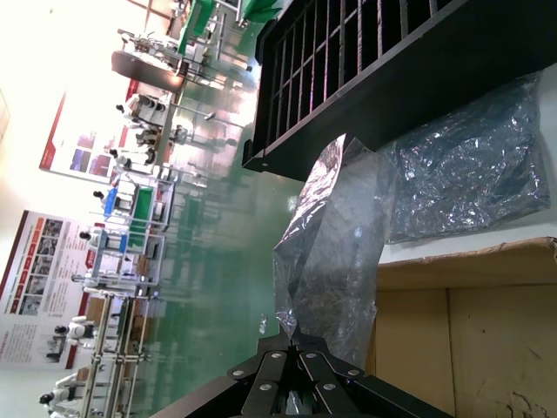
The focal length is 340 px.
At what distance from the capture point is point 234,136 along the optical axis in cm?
429.9

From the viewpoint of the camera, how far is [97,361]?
568.0 centimetres

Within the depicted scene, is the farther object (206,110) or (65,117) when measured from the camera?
(65,117)

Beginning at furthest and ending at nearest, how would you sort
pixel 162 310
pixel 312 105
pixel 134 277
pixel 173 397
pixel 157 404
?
pixel 134 277 → pixel 162 310 → pixel 157 404 → pixel 173 397 → pixel 312 105

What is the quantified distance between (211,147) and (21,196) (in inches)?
164.31

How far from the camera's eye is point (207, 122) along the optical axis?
568.4 centimetres

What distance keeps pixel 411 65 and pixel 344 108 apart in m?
0.106

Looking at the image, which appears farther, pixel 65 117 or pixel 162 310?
pixel 65 117

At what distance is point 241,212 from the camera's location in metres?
3.599

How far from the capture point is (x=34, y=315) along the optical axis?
20.764 ft

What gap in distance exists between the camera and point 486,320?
36.7 centimetres

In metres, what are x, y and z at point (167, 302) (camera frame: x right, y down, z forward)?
(-1.812, 1.589, 5.681)

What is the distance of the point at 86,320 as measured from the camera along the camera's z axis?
618.0cm

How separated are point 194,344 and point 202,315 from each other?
36.1 cm

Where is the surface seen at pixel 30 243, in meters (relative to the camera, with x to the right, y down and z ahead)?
(-4.704, 0.689, 6.456)

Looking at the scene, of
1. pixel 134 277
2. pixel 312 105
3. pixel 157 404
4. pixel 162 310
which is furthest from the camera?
pixel 134 277

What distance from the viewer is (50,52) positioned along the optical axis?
6873 millimetres

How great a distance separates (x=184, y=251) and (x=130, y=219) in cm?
173.3

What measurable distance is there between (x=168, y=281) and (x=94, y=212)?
2.359 m

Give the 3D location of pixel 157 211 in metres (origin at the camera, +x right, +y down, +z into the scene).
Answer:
(-2.352, 0.077, 6.792)

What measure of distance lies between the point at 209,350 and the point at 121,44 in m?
6.931

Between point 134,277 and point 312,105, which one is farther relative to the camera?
point 134,277

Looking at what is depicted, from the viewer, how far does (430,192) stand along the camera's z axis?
44.7 cm
